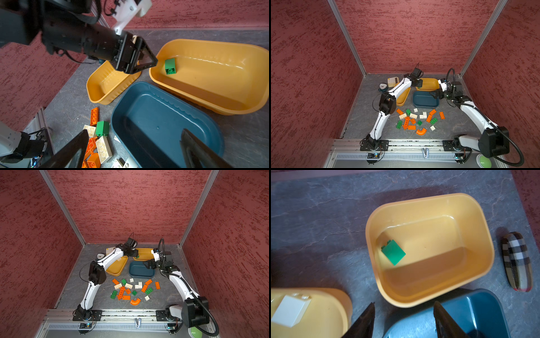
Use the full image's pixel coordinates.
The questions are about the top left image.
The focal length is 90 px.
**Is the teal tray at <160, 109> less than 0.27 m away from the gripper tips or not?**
Yes

